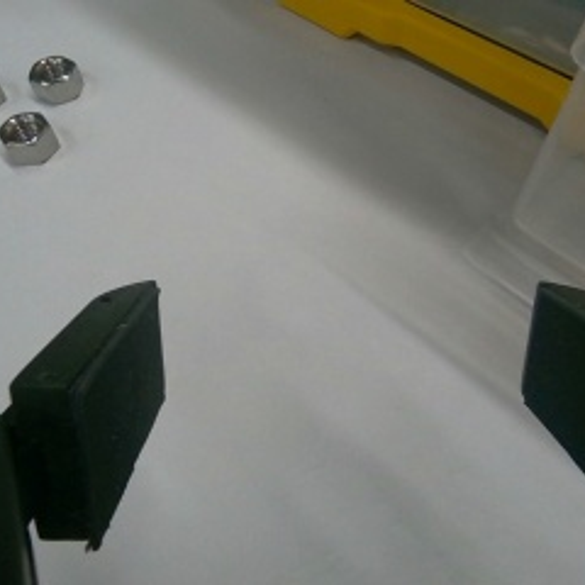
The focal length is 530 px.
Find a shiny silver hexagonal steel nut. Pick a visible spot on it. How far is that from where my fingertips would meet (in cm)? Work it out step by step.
Where the fingertips would meet: pixel (336, 322), depth ≈ 11.2 cm
Shiny silver hexagonal steel nut: pixel (57, 79), depth ≈ 25.0 cm
Forward = object depth - fingertip depth = 25.0 - 11.2 = 13.8 cm
Right of the fingertips ≈ -12.1 cm
Down from the fingertips ≈ -10.7 cm
Straight-line distance = √(forward² + right² + down²) = √(13.8² + (-12.1)² + (-10.7)²) = 21.2 cm
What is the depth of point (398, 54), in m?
0.267
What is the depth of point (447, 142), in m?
0.232
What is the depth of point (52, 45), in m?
0.276
